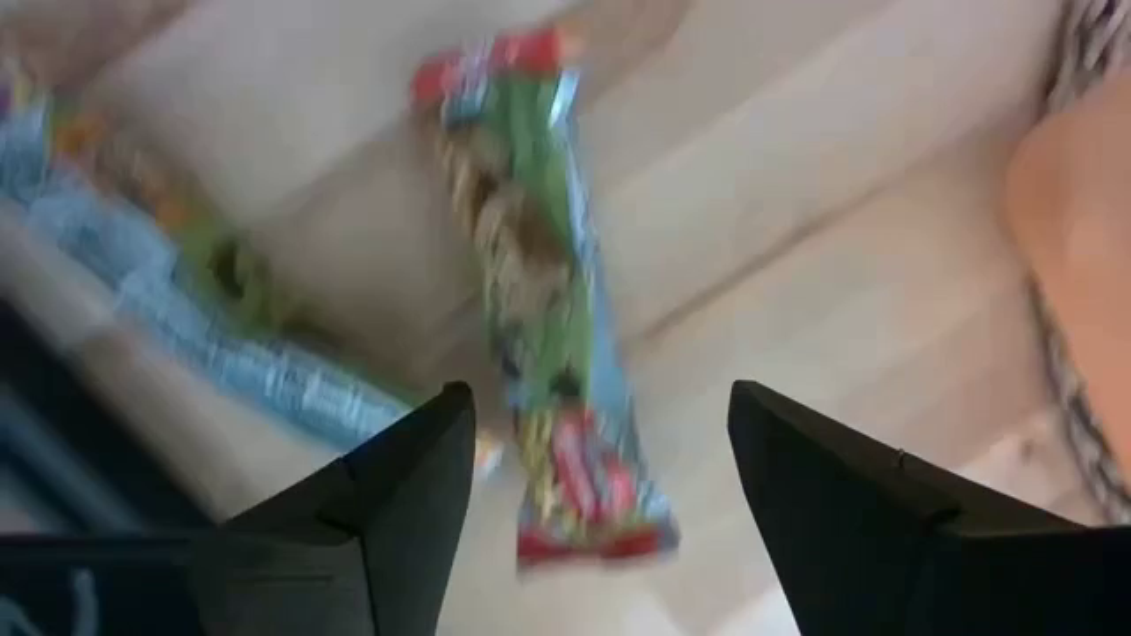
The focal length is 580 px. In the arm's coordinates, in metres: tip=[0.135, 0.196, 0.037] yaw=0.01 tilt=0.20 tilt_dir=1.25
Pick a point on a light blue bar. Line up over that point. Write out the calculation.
Light blue bar: pixel (211, 318)
Going straight down, the gripper lands at: (602, 380)
Gap right in the picture ≈ -0.082 m
Gap up in the picture ≈ 0.016 m
Picture right, in the arm's axes = (cos(yaw), sin(yaw)) = (cos(0.01), sin(0.01)) = (1.000, 0.010)
Picture up, in the arm's axes = (-sin(yaw), cos(yaw)) = (-0.010, 1.000)
Move = gap right * picture right + gap up * picture up = -0.082 * (1.000, 0.010) + 0.016 * (-0.010, 1.000) = (-0.082, 0.015) m
Goal = tip + move = (0.135, 0.196) + (-0.082, 0.015) = (0.053, 0.211) m
Length of the move = sqrt((-0.082)^2 + 0.015^2) = 0.083 m
Lined up to begin with (within 0.02 m)? 0.083 >= 0.02, so no
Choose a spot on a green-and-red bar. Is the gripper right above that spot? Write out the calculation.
Green-and-red bar: pixel (538, 281)
Going straight down, the gripper lands at: (602, 380)
Gap right in the picture ≈ -0.015 m
Gap up in the picture ≈ 0.022 m
Picture right, in the arm's axes = (cos(yaw), sin(yaw)) = (cos(0.01), sin(0.01)) = (1.000, 0.010)
Picture up, in the arm's axes = (-sin(yaw), cos(yaw)) = (-0.010, 1.000)
Move = gap right * picture right + gap up * picture up = -0.015 * (1.000, 0.010) + 0.022 * (-0.010, 1.000) = (-0.015, 0.022) m
Goal = tip + move = (0.135, 0.196) + (-0.015, 0.022) = (0.120, 0.218) m
Length of the move = sqrt((-0.015)^2 + 0.022^2) = 0.027 m
Lined up (within 0.02 m)? 0.027 >= 0.02, so no
